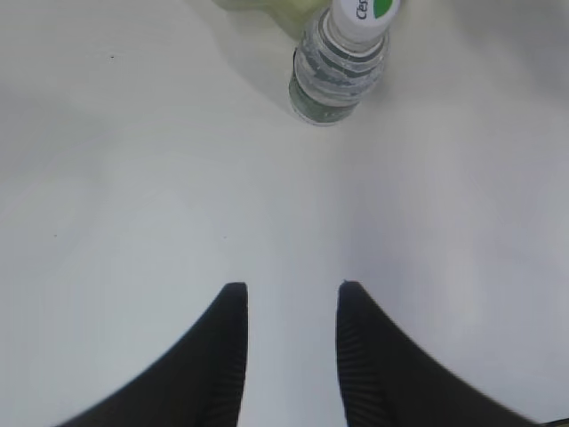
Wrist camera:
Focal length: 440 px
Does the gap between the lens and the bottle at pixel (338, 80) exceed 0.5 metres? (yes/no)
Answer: No.
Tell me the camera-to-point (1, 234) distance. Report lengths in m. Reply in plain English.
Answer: Roughly 0.379 metres.
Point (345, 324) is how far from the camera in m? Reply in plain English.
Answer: Around 0.105 metres.
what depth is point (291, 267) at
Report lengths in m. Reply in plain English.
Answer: Roughly 0.388 metres from the viewpoint.
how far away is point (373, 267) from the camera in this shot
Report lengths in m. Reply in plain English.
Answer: The camera is 0.391 metres from point (373, 267).
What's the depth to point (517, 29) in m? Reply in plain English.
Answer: About 0.405 metres from the camera.
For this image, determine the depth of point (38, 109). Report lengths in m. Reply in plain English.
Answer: It's roughly 0.384 metres from the lens.
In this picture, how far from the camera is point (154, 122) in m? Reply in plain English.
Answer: 0.388 metres from the camera.
